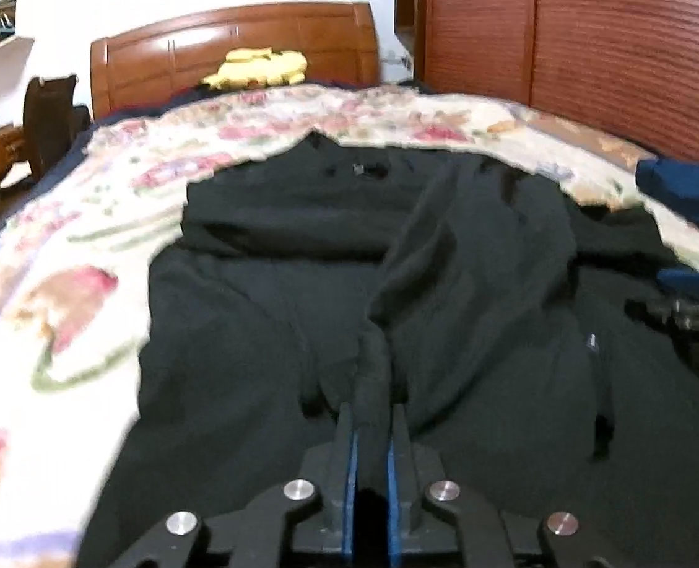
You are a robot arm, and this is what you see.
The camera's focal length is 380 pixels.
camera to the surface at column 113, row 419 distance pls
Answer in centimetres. About 18.2 centimetres.
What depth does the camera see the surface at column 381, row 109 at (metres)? About 1.099 metres.
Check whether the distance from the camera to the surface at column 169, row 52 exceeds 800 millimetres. Yes.
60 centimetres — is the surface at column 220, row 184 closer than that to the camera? Yes.
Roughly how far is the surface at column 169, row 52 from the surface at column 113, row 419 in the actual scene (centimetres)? About 189.4 centimetres.
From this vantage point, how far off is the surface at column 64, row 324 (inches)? About 10.4 inches.
